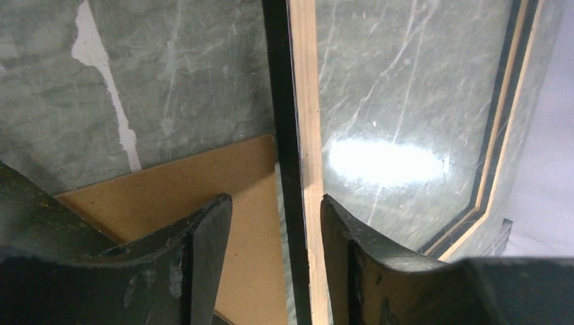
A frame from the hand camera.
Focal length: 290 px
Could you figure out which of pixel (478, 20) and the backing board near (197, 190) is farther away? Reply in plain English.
Between the backing board near (197, 190) and pixel (478, 20), the one that lies farther from the camera is pixel (478, 20).
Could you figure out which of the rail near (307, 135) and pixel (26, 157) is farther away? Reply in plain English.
Between pixel (26, 157) and the rail near (307, 135), the one that lies farther from the camera is the rail near (307, 135).
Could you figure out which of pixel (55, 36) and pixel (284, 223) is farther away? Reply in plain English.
Between pixel (284, 223) and pixel (55, 36), the one that lies farther from the camera is pixel (284, 223).
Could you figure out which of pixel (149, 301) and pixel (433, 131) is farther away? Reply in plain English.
Between pixel (433, 131) and pixel (149, 301), the one that lies farther from the camera is pixel (433, 131).
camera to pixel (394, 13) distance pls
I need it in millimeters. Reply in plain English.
Pixel (394, 13) appears at a camera distance of 196 mm.
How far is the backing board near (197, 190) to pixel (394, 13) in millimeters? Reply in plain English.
Between the backing board near (197, 190) and pixel (394, 13), the distance is 172 mm.
